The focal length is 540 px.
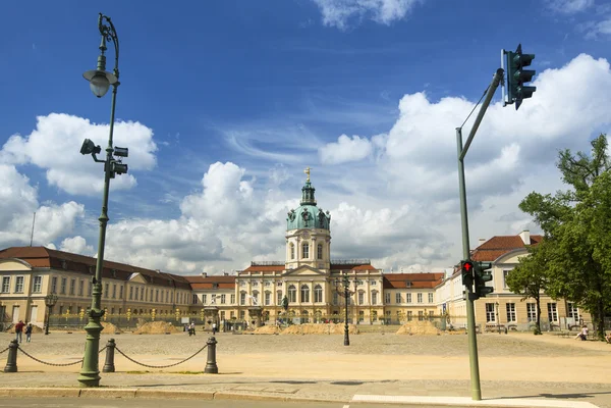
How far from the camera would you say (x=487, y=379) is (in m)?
16.8

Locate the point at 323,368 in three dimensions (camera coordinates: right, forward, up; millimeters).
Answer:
(689, 20734, -6355)

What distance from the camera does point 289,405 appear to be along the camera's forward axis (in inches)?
470

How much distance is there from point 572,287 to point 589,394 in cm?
2996

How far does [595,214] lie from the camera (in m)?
33.2

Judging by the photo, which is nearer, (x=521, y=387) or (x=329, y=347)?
(x=521, y=387)

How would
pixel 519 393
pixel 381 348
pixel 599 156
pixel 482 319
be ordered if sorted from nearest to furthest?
pixel 519 393
pixel 381 348
pixel 599 156
pixel 482 319

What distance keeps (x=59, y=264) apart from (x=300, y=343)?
50978 mm

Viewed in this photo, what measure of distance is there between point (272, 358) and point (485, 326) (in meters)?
44.9

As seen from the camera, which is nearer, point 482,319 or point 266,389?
point 266,389

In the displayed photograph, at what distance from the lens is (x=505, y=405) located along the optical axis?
38.4 feet

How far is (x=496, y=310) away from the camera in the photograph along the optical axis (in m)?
67.4

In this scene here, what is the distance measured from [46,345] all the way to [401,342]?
24464 millimetres

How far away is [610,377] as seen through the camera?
1761 cm

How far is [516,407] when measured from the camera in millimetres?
11531

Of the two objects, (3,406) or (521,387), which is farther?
(521,387)

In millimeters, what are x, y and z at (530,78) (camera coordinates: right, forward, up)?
(4155, 9930, 2327)

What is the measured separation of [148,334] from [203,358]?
102 feet

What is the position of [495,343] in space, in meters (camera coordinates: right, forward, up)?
(12.81, 36.19, -9.37)

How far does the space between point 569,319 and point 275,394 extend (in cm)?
5922

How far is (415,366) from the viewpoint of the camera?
861 inches

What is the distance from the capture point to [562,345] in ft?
113

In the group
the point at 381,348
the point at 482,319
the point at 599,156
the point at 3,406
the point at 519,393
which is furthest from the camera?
the point at 482,319
